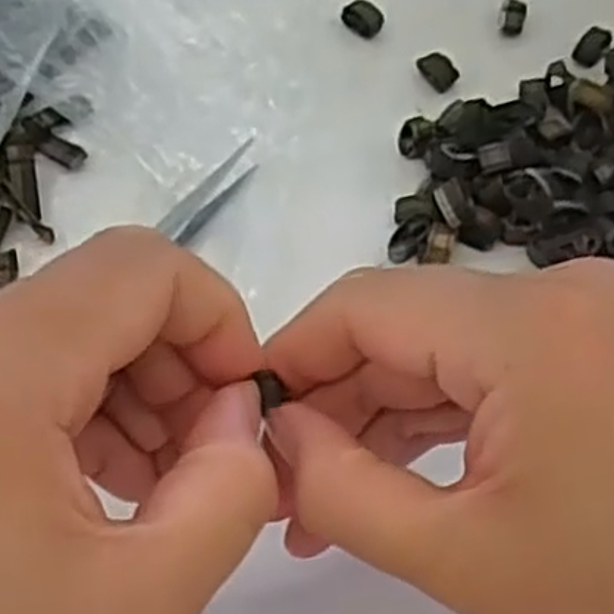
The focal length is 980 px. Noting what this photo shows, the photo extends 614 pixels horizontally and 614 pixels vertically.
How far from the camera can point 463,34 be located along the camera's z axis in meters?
0.427

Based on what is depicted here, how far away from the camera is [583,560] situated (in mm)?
198

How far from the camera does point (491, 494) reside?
20.8 cm

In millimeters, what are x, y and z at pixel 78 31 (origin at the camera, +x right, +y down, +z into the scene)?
(-88, -106, 391)

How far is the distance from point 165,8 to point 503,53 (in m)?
0.139

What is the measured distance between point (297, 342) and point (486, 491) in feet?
0.198

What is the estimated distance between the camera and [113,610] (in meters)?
0.181

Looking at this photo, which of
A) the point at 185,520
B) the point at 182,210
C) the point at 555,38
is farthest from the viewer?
the point at 555,38

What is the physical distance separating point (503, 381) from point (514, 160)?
18.7 cm

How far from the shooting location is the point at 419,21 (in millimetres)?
433

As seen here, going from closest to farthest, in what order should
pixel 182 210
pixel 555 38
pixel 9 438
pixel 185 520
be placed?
1. pixel 9 438
2. pixel 185 520
3. pixel 182 210
4. pixel 555 38

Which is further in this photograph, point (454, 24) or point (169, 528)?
point (454, 24)

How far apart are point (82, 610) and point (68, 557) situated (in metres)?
0.010

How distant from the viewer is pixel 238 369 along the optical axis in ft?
0.794

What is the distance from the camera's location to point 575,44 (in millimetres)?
411

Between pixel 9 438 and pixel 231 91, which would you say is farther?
pixel 231 91

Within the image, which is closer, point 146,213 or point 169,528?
point 169,528

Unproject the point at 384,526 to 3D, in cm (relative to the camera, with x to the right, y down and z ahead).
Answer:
(1.7, 5.0, 21.9)

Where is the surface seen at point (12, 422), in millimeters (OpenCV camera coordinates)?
(-54, 21, 179)

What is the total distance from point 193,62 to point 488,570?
10.14 inches

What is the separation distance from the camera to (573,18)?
424 millimetres

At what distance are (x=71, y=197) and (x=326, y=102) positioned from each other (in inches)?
4.31

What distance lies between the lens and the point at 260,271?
0.355m
